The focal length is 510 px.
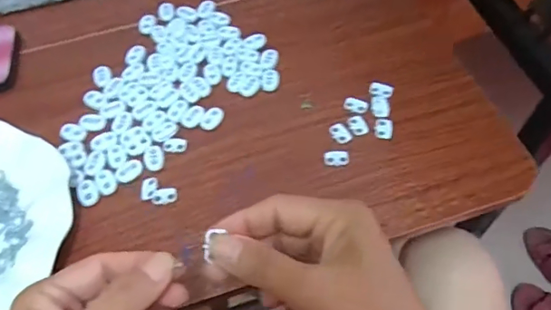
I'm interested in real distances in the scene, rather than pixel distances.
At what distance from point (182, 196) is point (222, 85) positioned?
11.3cm

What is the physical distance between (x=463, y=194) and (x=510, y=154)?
0.06 metres

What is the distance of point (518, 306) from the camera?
0.85 m

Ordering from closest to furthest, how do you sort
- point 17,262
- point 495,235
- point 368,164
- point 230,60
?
point 17,262 → point 368,164 → point 230,60 → point 495,235

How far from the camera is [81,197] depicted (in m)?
0.39

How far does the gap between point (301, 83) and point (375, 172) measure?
0.11m

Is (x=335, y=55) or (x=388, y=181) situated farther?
(x=335, y=55)

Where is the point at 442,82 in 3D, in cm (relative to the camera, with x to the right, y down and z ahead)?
(15.2, -6.6, 46.3)

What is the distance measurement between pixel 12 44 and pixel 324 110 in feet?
1.01

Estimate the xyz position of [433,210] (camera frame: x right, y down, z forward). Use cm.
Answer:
(12.1, 4.3, 39.1)

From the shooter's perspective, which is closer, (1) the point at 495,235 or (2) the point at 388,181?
(2) the point at 388,181

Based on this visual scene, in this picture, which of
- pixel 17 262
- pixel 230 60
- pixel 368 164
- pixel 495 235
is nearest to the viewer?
pixel 17 262

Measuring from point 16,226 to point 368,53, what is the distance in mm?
342

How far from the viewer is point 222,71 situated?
1.518ft

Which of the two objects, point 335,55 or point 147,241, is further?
point 335,55

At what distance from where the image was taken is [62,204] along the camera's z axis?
1.225 feet

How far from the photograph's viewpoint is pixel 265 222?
279 mm

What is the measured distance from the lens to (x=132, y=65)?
0.47m

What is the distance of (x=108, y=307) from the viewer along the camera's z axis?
24.3 cm

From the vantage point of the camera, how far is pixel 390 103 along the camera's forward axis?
44.0 centimetres

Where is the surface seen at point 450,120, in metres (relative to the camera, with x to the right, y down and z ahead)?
(0.152, -0.030, 0.440)

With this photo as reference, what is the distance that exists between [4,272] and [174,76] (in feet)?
0.69

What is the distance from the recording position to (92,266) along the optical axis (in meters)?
0.28
